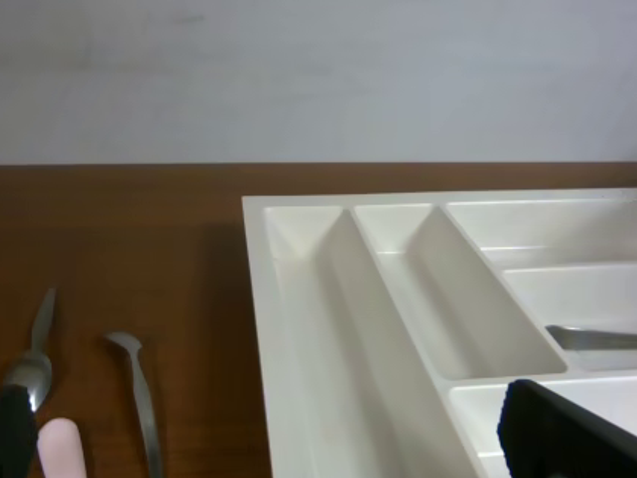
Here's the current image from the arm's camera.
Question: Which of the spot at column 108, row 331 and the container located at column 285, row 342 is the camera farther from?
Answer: spot at column 108, row 331

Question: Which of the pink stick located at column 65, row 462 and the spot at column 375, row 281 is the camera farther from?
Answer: spot at column 375, row 281

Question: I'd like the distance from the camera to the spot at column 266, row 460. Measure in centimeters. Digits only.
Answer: 27.3

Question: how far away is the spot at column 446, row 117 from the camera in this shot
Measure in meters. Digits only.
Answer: 0.630

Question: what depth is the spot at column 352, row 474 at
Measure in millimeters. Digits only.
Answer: 275

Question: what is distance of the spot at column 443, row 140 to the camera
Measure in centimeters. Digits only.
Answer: 64.6

